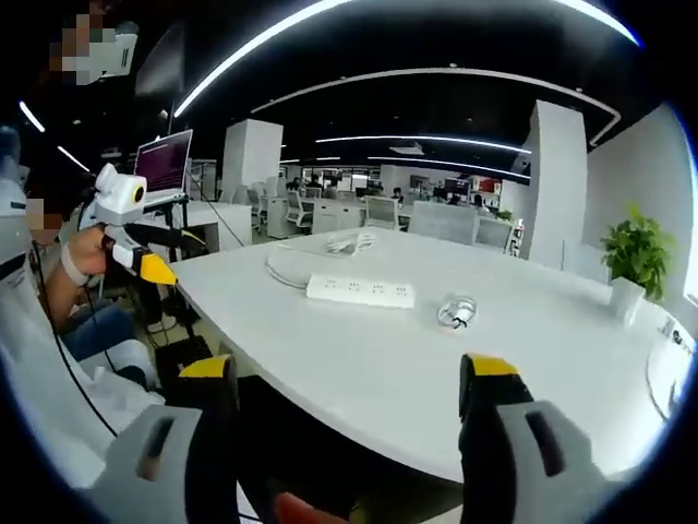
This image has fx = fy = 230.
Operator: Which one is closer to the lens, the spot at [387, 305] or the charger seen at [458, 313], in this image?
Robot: The charger seen at [458, 313]
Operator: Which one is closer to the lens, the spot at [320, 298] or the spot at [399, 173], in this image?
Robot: The spot at [320, 298]
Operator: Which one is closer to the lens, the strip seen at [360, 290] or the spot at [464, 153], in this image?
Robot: The strip seen at [360, 290]
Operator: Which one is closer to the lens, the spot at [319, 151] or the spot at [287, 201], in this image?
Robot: The spot at [287, 201]
